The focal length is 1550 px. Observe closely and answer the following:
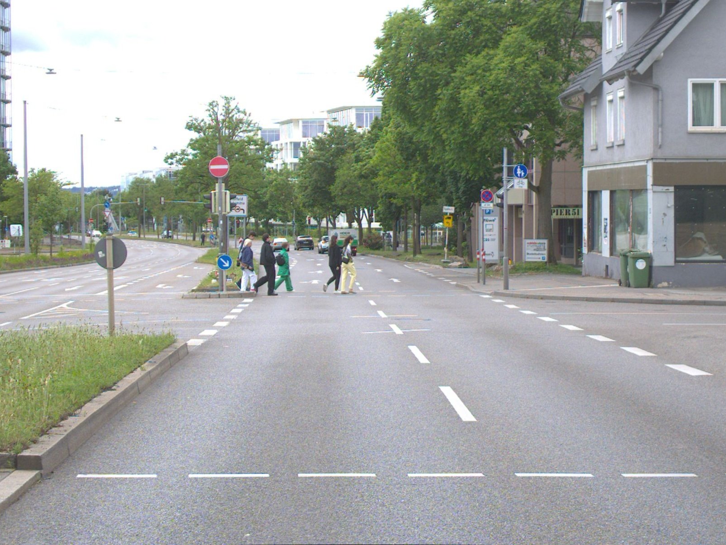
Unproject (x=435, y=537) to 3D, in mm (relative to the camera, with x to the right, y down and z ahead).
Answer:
(378, 1369, 8104)

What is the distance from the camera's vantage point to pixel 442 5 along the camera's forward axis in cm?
6500

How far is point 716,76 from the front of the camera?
43607mm

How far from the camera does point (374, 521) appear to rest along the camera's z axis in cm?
849

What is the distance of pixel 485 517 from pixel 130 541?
203 centimetres

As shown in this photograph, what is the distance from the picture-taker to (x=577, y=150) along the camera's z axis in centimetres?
6066

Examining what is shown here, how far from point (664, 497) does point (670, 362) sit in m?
10.4

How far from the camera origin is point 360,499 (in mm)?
9327

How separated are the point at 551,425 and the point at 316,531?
16.8 feet

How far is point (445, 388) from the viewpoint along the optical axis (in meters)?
16.1

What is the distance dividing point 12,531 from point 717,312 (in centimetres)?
2761

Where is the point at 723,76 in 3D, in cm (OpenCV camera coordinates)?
(1011, -544, 4358)

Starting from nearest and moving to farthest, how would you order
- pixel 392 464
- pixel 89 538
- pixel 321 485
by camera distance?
pixel 89 538 < pixel 321 485 < pixel 392 464

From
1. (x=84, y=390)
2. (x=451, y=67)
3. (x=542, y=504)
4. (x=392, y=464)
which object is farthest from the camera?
(x=451, y=67)

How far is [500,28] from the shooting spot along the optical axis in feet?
198

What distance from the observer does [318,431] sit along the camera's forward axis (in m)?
12.4

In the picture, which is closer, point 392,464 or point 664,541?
point 664,541

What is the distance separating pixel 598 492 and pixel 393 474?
4.61ft

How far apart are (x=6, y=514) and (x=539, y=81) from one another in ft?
166

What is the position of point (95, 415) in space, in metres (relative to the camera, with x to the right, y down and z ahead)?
(-2.05, 1.08, 11.87)

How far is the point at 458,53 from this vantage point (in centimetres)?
6175

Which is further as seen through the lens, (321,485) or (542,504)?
(321,485)

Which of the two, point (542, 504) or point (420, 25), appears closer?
point (542, 504)
